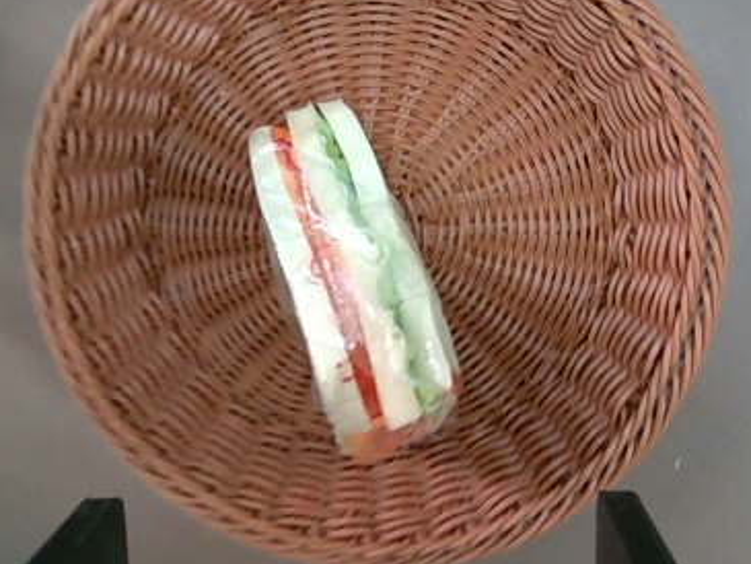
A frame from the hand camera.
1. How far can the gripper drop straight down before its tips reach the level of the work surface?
225 millimeters
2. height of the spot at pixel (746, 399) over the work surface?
0 millimeters
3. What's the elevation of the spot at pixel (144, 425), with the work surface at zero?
46 millimeters
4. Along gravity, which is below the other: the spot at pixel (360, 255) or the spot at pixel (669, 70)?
The spot at pixel (669, 70)
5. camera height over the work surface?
380 millimeters
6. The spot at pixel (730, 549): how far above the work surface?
0 millimeters
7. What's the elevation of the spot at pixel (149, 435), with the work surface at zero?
47 millimeters
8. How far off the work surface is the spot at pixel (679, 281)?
47 millimeters
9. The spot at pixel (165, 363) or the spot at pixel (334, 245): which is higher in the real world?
The spot at pixel (334, 245)
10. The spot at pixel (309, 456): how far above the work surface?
18 millimeters
